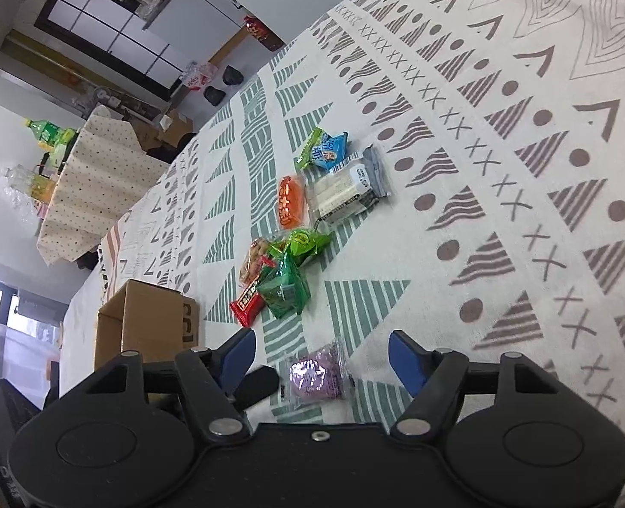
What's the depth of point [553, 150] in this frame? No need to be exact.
171 millimetres
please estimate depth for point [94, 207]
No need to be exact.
856 millimetres
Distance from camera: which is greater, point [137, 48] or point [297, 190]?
point [137, 48]
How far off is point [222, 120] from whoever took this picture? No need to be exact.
570 millimetres
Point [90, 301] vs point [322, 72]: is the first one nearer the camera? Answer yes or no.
no
